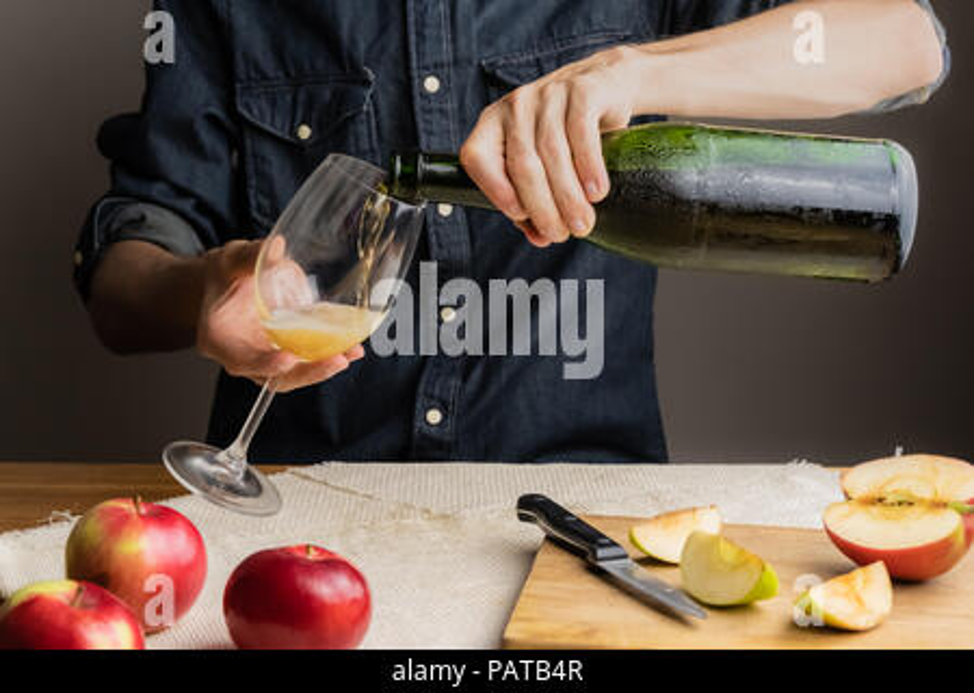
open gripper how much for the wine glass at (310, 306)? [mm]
Just about 71 mm.
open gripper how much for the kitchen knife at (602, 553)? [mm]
Just about 18 mm.
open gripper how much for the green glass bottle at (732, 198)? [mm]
Just about 81 mm.
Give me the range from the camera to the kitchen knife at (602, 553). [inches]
The camera is 42.3 in from the kitchen knife at (602, 553).
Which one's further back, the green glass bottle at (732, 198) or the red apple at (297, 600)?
The green glass bottle, I'd say.
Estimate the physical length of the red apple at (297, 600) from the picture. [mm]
Approximately 74 mm.
